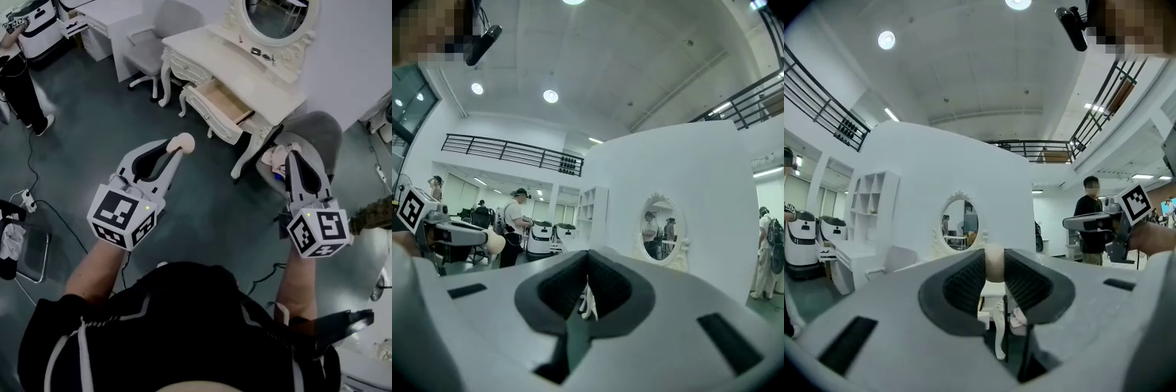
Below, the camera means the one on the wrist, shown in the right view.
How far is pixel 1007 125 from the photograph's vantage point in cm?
515.2

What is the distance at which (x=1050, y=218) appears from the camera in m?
3.729

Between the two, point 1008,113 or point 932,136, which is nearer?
point 932,136

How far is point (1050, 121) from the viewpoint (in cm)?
399.3

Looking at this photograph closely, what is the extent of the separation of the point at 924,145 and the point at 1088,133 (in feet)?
13.087

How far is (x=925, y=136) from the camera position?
5.917 ft

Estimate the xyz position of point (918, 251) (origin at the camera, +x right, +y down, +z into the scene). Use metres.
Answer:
(-0.776, 0.688, 1.294)

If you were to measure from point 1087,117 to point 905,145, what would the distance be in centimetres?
413.8

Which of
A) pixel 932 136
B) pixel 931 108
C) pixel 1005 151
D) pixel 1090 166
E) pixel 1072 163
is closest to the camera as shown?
pixel 1005 151

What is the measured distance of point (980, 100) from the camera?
4.043 m

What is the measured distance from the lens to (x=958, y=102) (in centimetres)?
411.1

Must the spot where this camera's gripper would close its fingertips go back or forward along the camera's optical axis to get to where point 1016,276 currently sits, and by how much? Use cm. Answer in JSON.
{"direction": "back", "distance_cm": 2.6}

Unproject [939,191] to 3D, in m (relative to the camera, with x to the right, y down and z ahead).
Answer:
(-0.514, -0.063, 1.449)

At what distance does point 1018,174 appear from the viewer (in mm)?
1318

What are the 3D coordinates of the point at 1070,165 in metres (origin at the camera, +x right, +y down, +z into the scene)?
(2.673, -0.904, 2.770)

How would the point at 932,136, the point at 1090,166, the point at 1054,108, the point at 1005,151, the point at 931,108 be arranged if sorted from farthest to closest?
the point at 931,108 → the point at 1054,108 → the point at 1090,166 → the point at 932,136 → the point at 1005,151

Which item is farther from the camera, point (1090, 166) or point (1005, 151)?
point (1090, 166)

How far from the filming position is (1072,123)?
12.221 feet

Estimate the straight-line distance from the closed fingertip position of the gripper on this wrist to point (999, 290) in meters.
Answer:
0.860

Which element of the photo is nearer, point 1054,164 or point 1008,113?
point 1054,164

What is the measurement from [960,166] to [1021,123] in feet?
16.993

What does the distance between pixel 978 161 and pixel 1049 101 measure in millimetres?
4745

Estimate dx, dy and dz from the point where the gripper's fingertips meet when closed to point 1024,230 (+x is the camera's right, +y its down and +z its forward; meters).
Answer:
(0.444, 0.315, 1.037)

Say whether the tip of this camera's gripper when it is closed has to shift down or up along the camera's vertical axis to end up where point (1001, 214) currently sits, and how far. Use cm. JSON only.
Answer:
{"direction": "down", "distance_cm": 15.4}

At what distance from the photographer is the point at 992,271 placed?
3.97 inches

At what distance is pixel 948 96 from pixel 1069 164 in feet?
16.985

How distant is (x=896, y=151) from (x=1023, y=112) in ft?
17.196
